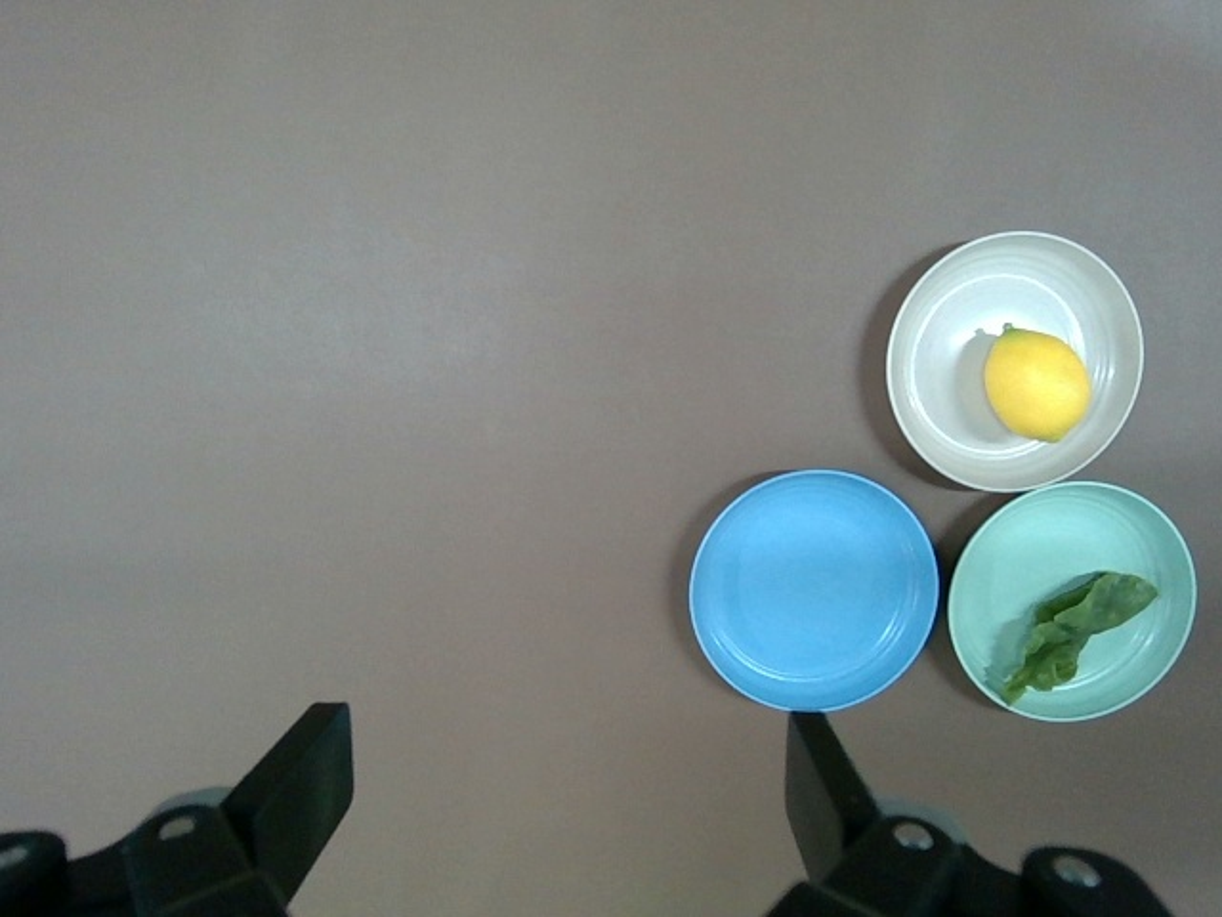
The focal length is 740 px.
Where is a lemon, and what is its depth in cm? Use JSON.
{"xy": [1037, 383], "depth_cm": 52.6}
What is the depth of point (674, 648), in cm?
61.3
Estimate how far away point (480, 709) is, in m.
0.620
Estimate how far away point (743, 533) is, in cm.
59.4
